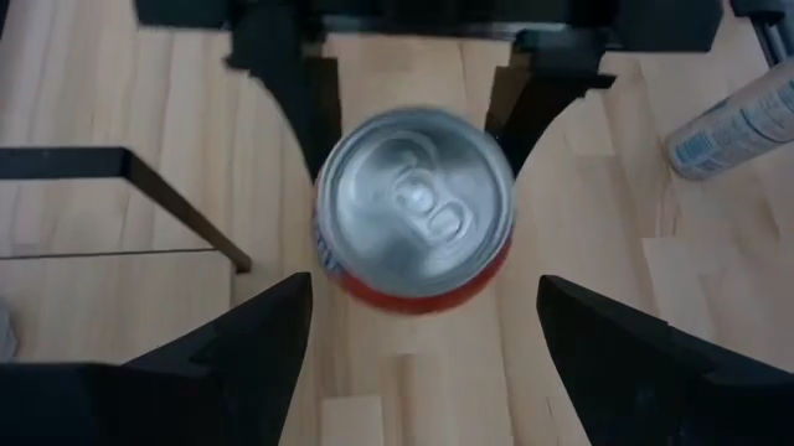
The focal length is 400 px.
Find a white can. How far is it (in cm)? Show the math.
Position in the image: (742, 129)
Opposite edges: (724, 100), (758, 154)
Size in the image = sqrt((758 - 724)**2 + (154 - 100)**2) = 64 px
Actual size ~ 4.9 cm
Depth = focal length * actual size / size in the image = 400 * 4.9 / 64 = 30.6 cm
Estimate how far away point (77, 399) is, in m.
0.034
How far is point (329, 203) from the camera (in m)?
0.111
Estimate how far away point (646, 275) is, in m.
0.336
